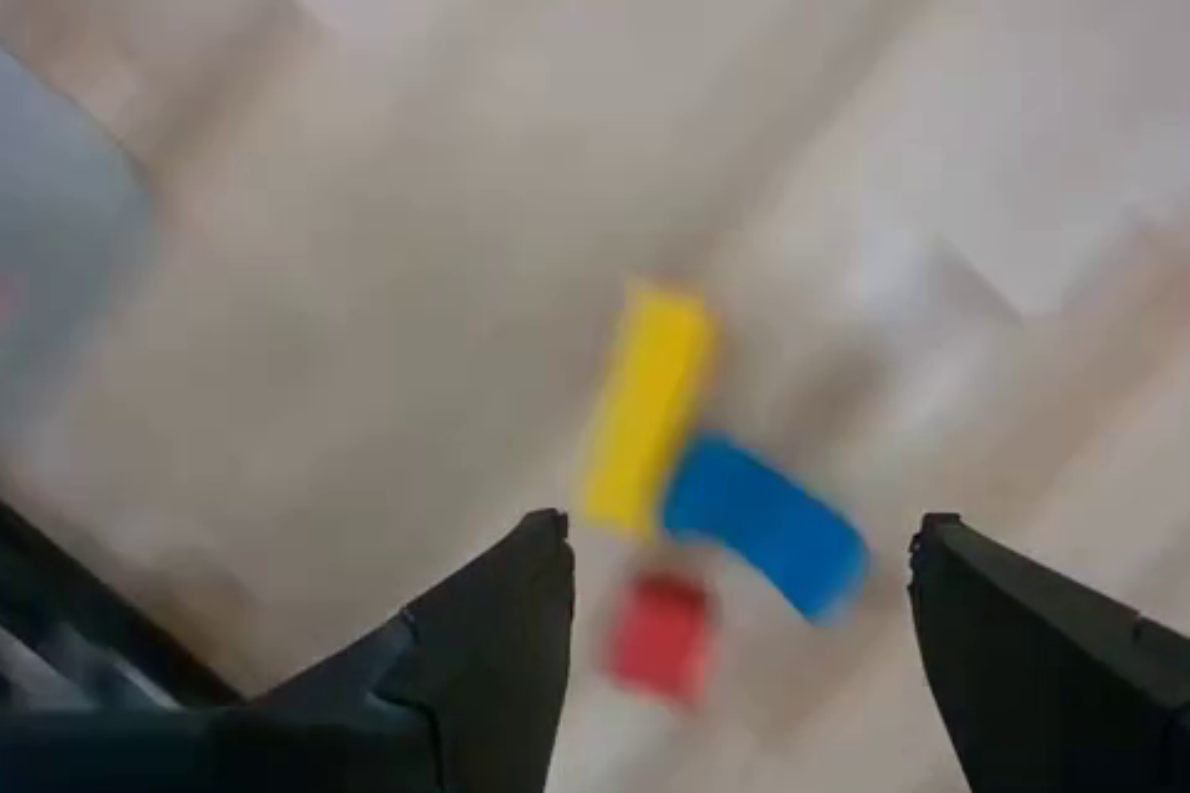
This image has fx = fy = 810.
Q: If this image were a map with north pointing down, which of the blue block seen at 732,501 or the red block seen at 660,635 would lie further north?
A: the red block
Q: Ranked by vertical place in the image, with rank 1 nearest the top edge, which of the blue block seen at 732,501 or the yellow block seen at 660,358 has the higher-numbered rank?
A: the blue block
